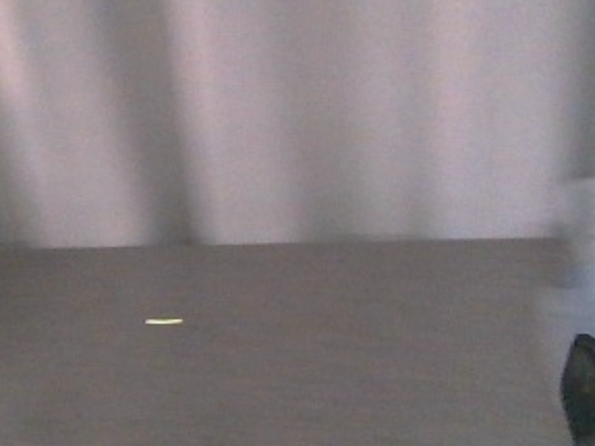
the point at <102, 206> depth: 64.1 cm.
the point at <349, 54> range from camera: 57.1 cm.
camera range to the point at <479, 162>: 61.1 cm.
